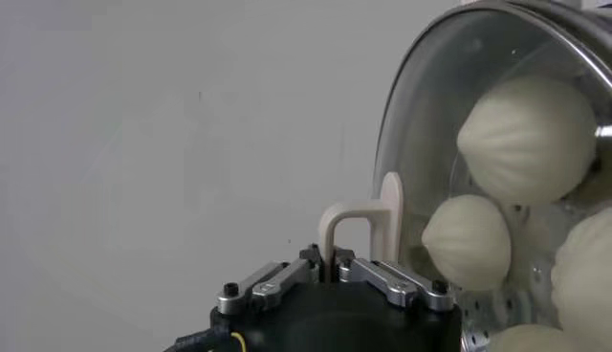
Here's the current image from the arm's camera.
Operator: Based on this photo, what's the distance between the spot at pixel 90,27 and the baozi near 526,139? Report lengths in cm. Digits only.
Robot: 55.3
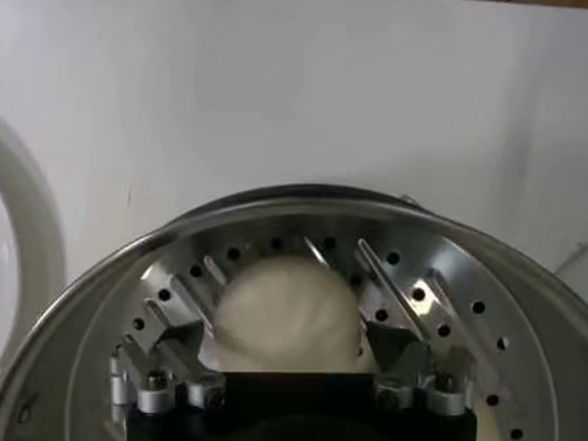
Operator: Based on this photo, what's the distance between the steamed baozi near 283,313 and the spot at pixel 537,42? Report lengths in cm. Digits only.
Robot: 32.8
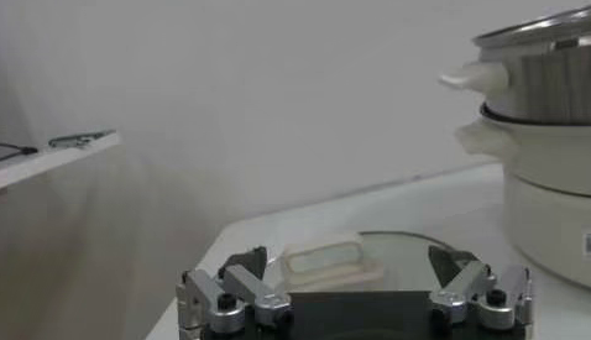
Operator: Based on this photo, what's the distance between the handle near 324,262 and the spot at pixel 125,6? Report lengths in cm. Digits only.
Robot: 54.8
